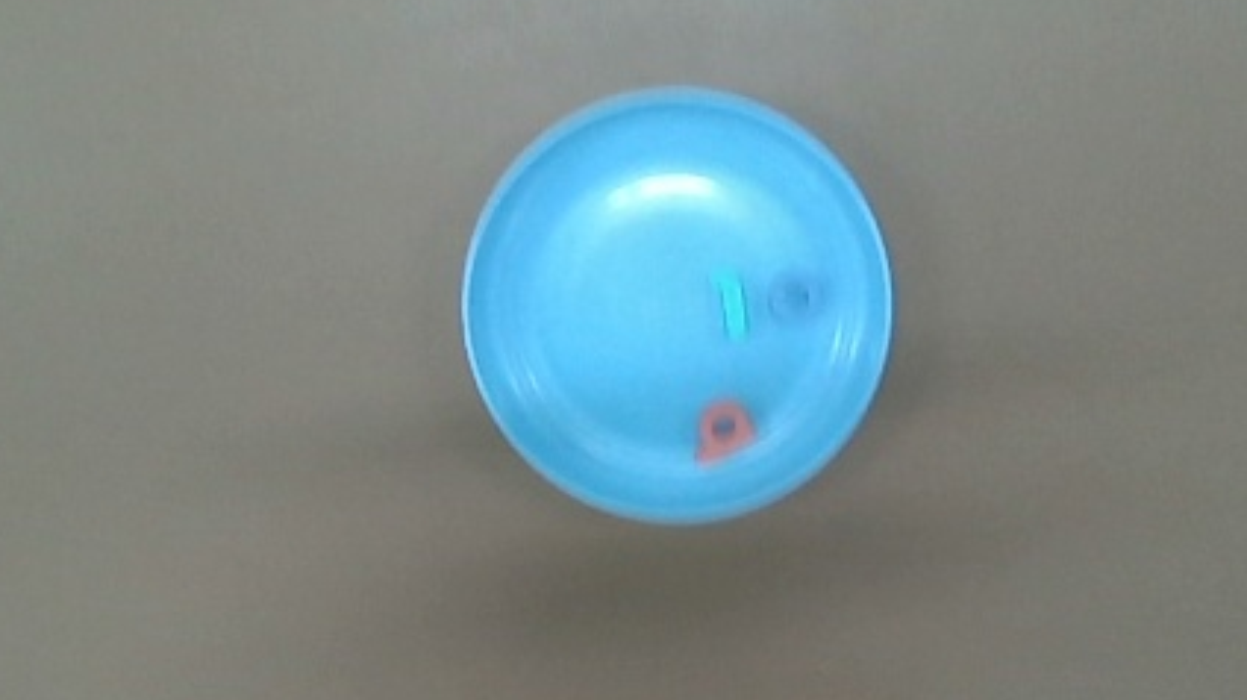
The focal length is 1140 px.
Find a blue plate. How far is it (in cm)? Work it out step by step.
Pixel: (680, 277)
Edges: (676, 89), (676, 522)
Size in pixels = 522 - 89 = 433 px
Real size ≈ 20.0 cm
Distance = focal length * real size / size in pixels = 1140 * 20.0 / 433 = 52.7 cm
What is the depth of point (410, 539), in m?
0.582
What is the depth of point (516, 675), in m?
0.597
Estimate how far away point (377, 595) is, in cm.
59.0
